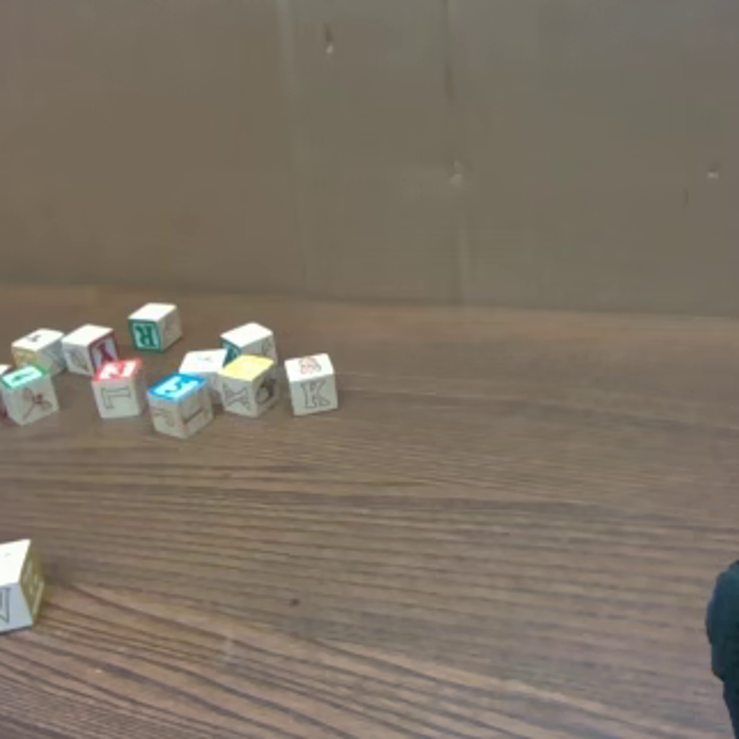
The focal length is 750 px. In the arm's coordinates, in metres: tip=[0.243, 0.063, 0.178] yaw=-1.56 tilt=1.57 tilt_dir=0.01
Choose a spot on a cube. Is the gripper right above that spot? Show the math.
Cube: pixel (308, 370)
Where the gripper would land: below the image
Offset right in the image ≈ -0.051 m
Offset up in the image ≈ 0.372 m
Image right, in the arm's axes = (cos(yaw), sin(yaw)) = (cos(-1.56), sin(-1.56)) = (0.011, -1.000)
Image up, in the arm's axes = (-sin(yaw), cos(yaw)) = (1.000, 0.011)
Move = offset right · image right + offset up · image up = -0.051 · (0.011, -1.000) + 0.372 · (1.000, 0.011) = (0.371, 0.055) m
Target = tip + move = (0.243, 0.063) + (0.371, 0.055) = (0.614, 0.118) m
Distance to move = √(0.371² + 0.055²) = 0.375 m
Lined up (within 0.02 m)? 0.375 ≥ 0.02, so no
